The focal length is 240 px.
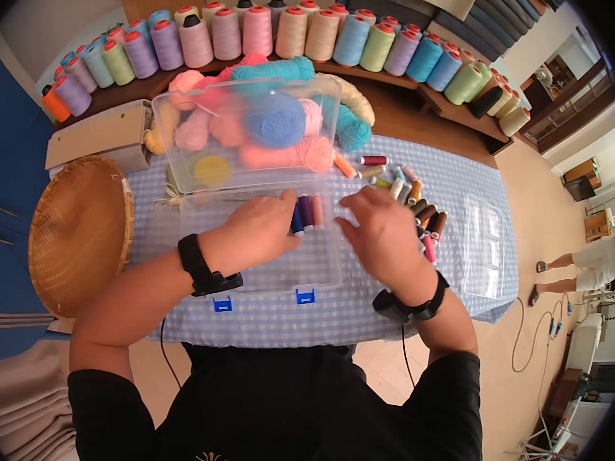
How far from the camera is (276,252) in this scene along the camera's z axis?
28.5 cm

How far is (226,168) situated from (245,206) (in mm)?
133

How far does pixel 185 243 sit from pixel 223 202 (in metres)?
0.15

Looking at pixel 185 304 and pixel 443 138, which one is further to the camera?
pixel 443 138

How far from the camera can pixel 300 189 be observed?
0.40m

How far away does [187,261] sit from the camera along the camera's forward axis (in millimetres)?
216

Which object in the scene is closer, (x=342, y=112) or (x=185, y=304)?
(x=185, y=304)

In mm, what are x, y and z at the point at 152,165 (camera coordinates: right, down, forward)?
(-292, -126, 368)

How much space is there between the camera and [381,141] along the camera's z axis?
45.0 centimetres

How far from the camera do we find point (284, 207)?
308mm

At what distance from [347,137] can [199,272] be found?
1.069ft

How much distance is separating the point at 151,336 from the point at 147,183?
27.8 centimetres

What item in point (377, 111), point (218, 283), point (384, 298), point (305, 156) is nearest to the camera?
point (218, 283)

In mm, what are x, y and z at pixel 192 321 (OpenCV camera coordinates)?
(-179, 143, 318)

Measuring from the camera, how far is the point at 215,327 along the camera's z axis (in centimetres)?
32.8

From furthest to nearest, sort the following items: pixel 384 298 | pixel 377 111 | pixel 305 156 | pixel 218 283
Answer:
pixel 377 111, pixel 305 156, pixel 384 298, pixel 218 283

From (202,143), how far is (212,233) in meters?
0.22

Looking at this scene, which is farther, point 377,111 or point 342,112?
point 377,111

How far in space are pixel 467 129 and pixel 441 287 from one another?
1.644 ft

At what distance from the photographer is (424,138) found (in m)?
0.48

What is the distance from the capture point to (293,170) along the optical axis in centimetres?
40.8

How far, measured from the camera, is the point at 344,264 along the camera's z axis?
0.38 m

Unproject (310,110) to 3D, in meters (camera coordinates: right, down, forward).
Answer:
(0.008, -0.204, 0.363)
